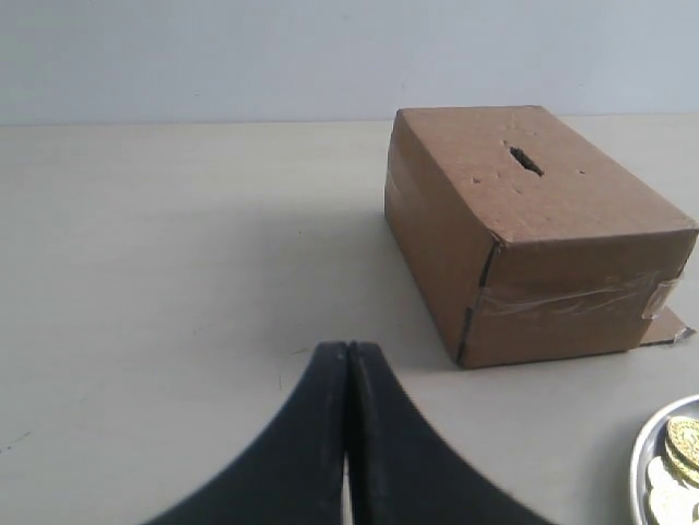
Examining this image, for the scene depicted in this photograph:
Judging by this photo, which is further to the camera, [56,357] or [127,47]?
[127,47]

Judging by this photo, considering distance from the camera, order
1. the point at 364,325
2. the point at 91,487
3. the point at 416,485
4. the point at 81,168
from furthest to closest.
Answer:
the point at 81,168
the point at 364,325
the point at 91,487
the point at 416,485

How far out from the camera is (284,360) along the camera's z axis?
13.59 inches

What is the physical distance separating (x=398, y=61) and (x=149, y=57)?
11.26 inches

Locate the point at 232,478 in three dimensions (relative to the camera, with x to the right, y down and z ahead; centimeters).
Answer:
(-1.4, 3.0, 6.8)

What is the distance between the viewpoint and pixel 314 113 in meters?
0.67

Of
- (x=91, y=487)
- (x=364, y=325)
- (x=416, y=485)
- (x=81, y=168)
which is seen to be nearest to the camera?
(x=416, y=485)

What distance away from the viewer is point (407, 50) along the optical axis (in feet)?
2.12

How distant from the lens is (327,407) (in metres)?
0.09

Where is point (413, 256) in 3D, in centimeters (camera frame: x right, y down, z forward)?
(5.1, 1.4, 41.6)

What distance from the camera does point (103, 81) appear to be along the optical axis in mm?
606

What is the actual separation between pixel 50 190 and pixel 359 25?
0.37 meters

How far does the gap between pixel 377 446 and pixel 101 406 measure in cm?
28.6

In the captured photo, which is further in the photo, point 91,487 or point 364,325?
point 364,325

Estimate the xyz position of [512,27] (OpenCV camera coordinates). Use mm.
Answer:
(199, -253, 653)

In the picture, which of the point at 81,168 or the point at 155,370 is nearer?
the point at 155,370

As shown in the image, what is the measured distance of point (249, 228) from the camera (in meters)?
0.47

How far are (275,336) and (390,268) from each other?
4.55 inches

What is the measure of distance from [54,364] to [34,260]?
4.69 inches

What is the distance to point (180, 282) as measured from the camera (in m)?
0.41

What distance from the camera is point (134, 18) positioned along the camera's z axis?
57.5 centimetres

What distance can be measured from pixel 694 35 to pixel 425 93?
1.179 feet

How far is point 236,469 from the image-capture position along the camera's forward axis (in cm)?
6.8
